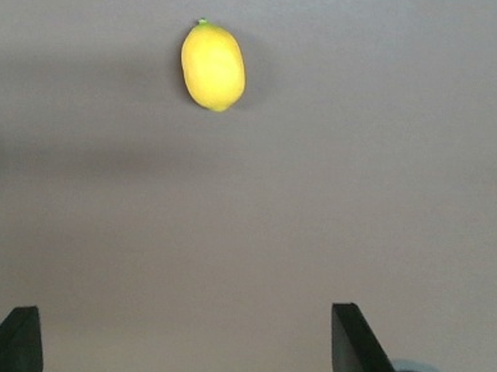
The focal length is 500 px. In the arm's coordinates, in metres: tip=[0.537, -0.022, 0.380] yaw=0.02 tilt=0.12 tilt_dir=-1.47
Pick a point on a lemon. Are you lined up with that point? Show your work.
Lemon: pixel (210, 55)
Spot straight below the gripper: (203, 103)
Gap right in the picture ≈ 0.008 m
Gap up in the picture ≈ 0.056 m
Picture right, in the arm's axes = (cos(yaw), sin(yaw)) = (cos(0.02), sin(0.02)) = (1.000, 0.020)
Picture up, in the arm's axes = (-sin(yaw), cos(yaw)) = (-0.020, 1.000)
Move = gap right × picture right + gap up × picture up = 0.008 × (1.000, 0.020) + 0.056 × (-0.020, 1.000) = (0.007, 0.056) m
Target = tip + move = (0.537, -0.022) + (0.007, 0.056) = (0.544, 0.034) m
Distance to move = √(0.007² + 0.056²) = 0.056 m
Lined up (within 0.02 m)? 0.056 ≥ 0.02, so no
